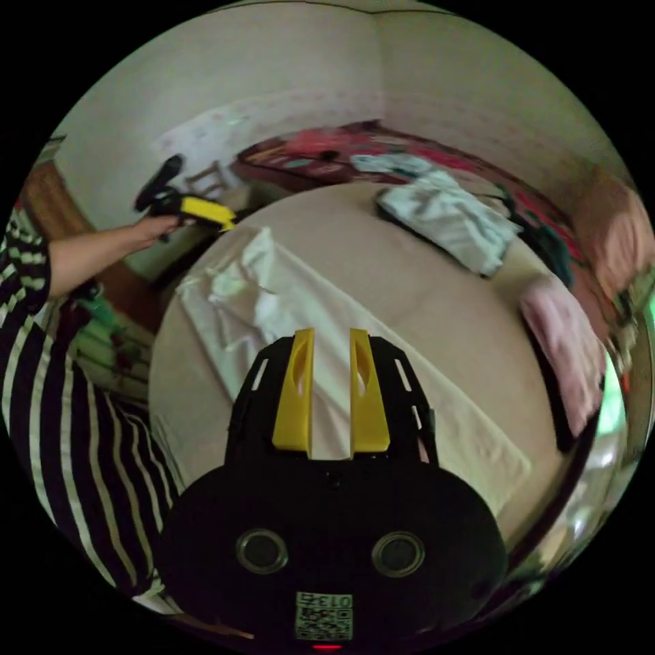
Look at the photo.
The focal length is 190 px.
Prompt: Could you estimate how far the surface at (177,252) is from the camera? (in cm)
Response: 151.7 centimetres.

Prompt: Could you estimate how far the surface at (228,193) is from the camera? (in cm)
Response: 126.9 centimetres.

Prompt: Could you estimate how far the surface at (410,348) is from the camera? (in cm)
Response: 28.5 centimetres.

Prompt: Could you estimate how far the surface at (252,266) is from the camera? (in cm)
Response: 39.9 centimetres.

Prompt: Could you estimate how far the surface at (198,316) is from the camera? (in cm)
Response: 35.3 centimetres.

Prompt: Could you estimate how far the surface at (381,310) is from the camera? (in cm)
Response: 31.9 centimetres.

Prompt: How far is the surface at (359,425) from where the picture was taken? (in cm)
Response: 6.5 centimetres.

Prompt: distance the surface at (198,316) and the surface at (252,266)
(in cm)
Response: 16.2 centimetres.

